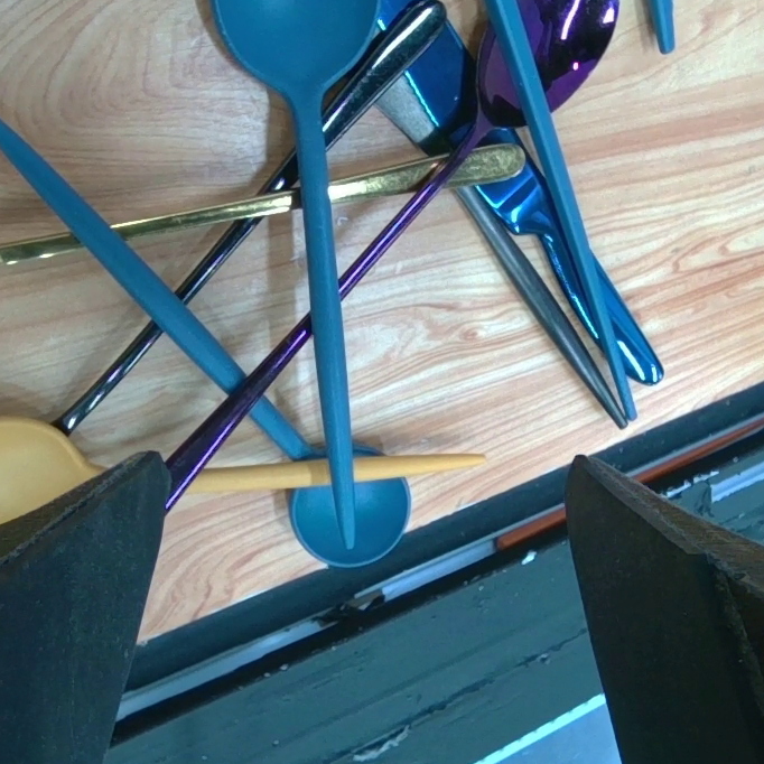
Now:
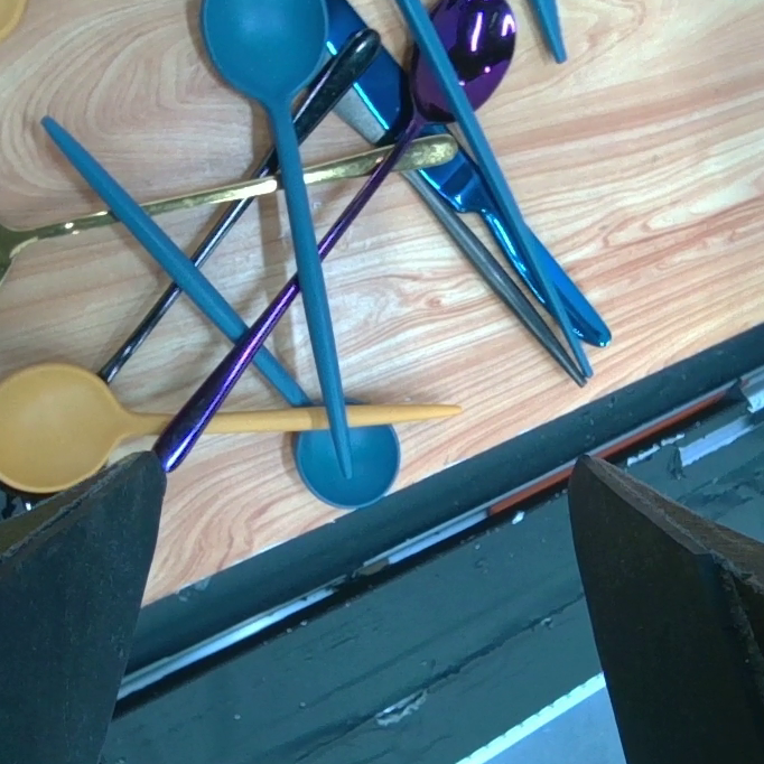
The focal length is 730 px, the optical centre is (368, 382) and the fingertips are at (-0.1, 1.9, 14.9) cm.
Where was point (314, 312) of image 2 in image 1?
[326, 354]
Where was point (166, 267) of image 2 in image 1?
[141, 301]
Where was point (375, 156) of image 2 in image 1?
[422, 167]
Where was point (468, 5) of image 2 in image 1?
out of view
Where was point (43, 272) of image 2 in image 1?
out of view
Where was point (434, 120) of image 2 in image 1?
[500, 124]
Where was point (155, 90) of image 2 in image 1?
[141, 69]
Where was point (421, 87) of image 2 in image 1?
[490, 79]
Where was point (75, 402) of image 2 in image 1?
[25, 460]
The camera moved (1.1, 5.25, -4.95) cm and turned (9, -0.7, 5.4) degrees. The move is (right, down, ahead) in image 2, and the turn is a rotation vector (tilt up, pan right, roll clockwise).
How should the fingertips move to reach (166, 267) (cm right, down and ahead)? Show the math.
Same point in image 1: (141, 301)
Lens distortion: small
With the camera's turn undone = (141, 301) rotated by (-9, 0.7, -5.4) degrees = (150, 437)
Parallax in y = 437 - 267 = 170 px
Pixels from centre = 437 - 382 = 55 px
Depth = (focal length * move down - pixels from centre * move ahead) / parallax = (730 * 5.25 - 55 * (-4.95)) / 170 = (3832.5 - (-272.25)) / 170 = 4104.75 / 170 = 24.1 cm
Right of the camera = (x - centre x) * depth / focal length = (166 - 368) * 24.1 / 730 = -6.7 cm
Down from the camera = (y - centre y) * depth / focal length = (267 - 382) * 24.1 / 730 = -3.8 cm
Offset = (right, down, depth) - fingertips = (-6.7, -3.8, 24.1) - (-0.1, 1.9, 14.9) = (-6.6, -5.7, 9.2) cm
Between the fingers? no
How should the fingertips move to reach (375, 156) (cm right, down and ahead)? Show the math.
Same point in image 1: (422, 167)
Lens distortion: small
With the camera's turn undone = (422, 167) rotated by (-9, 0.7, -5.4) degrees = (415, 282)
Parallax in y = 282 - 156 = 126 px
Pixels from centre = 282 - 382 = -100 px
Depth = (focal length * move down - pixels from centre * move ahead) / parallax = (730 * 5.25 - (-100) * (-4.95)) / 126 = (3832.5 - 495) / 126 = 3337.5 / 126 = 26.5 cm
Right of the camera = (x - centre x) * depth / focal length = (375 - 368) * 26.5 / 730 = 0.3 cm
Down from the camera = (y - centre y) * depth / focal length = (156 - 382) * 26.5 / 730 = -8.2 cm
Offset = (right, down, depth) - fingertips = (0.3, -8.2, 26.5) - (-0.1, 1.9, 14.9) = (0.4, -10.1, 11.6) cm
Between the fingers? no
